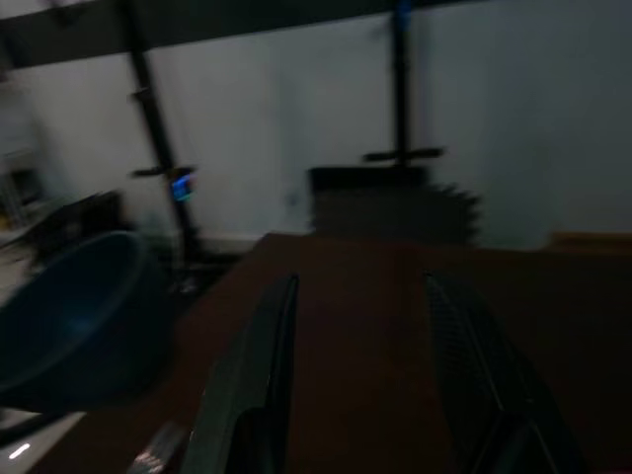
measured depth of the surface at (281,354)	7.8 cm
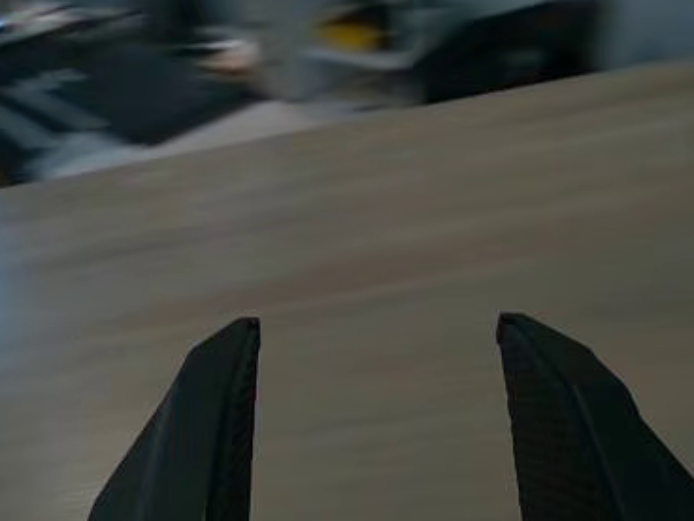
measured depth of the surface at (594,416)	8.1 cm
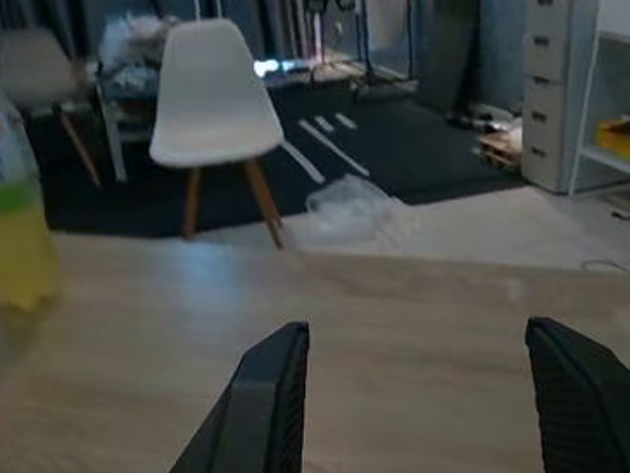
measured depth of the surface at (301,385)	9.5 cm
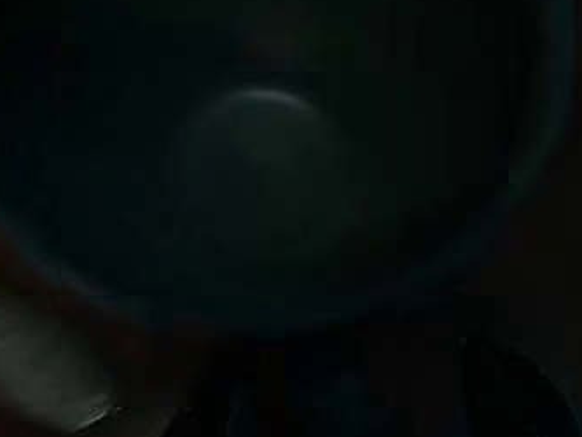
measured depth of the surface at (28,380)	14.0 cm
